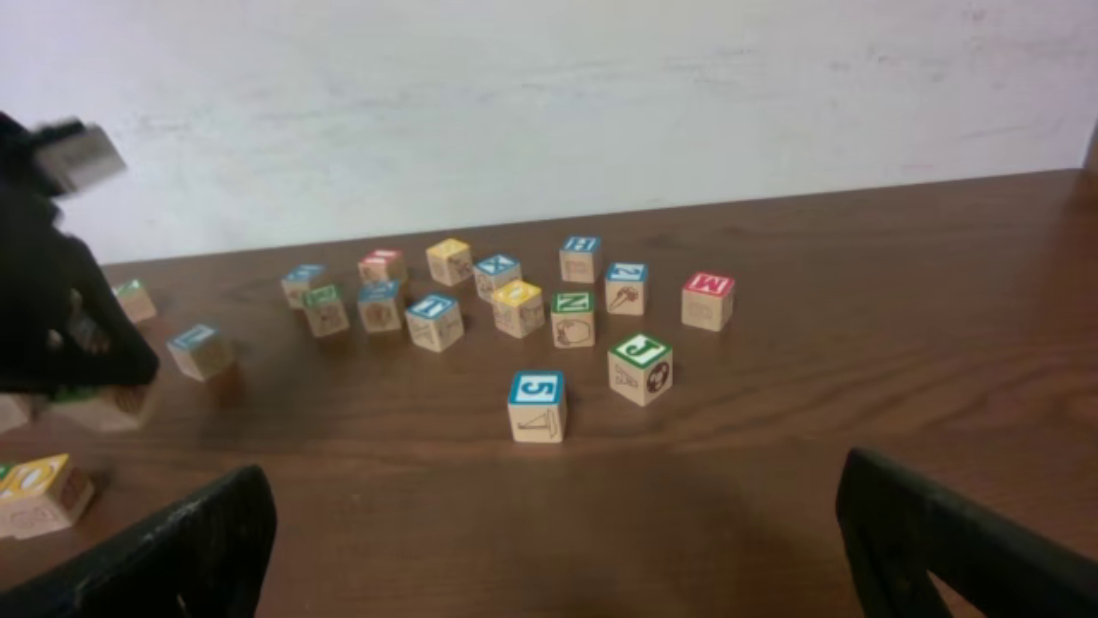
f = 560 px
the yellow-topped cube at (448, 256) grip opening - 4 centimeters
